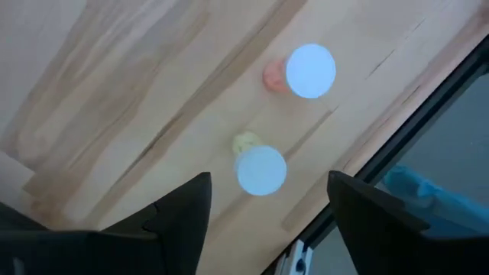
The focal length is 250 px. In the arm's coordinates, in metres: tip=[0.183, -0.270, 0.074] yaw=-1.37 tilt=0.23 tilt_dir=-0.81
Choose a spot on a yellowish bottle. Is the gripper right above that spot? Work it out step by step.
Yellowish bottle: pixel (259, 163)
Going straight down, the gripper lands at: (251, 157)
Offset right in the image ≈ 0.005 m
Offset up in the image ≈ -0.004 m
Image right, in the arm's axes = (cos(yaw), sin(yaw)) = (cos(-1.37), sin(-1.37)) = (0.199, -0.980)
Image up, in the arm's axes = (-sin(yaw), cos(yaw)) = (0.980, 0.199)
Move = offset right * image right + offset up * image up = 0.005 * (0.199, -0.980) + (-0.004) * (0.980, 0.199) = (-0.003, -0.006) m
Goal = tip + move = (0.183, -0.270) + (-0.003, -0.006) = (0.180, -0.276) m
Distance to move = sqrt((-0.003)^2 + (-0.006)^2) = 0.007 m
Lined up (within 0.02 m)? 0.007 < 0.02, so yes
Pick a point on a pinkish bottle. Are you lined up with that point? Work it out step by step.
Pinkish bottle: pixel (302, 70)
Going straight down, the gripper lands at: (251, 157)
Offset right in the image ≈ 0.023 m
Offset up in the image ≈ 0.049 m
Image right, in the arm's axes = (cos(yaw), sin(yaw)) = (cos(-1.37), sin(-1.37)) = (0.199, -0.980)
Image up, in the arm's axes = (-sin(yaw), cos(yaw)) = (0.980, 0.199)
Move = offset right * image right + offset up * image up = 0.023 * (0.199, -0.980) + 0.049 * (0.980, 0.199) = (0.053, -0.013) m
Goal = tip + move = (0.183, -0.270) + (0.053, -0.013) = (0.236, -0.283) m
Distance to move = sqrt(0.053^2 + (-0.013)^2) = 0.055 m
Lined up (within 0.02 m)? 0.055 >= 0.02, so no
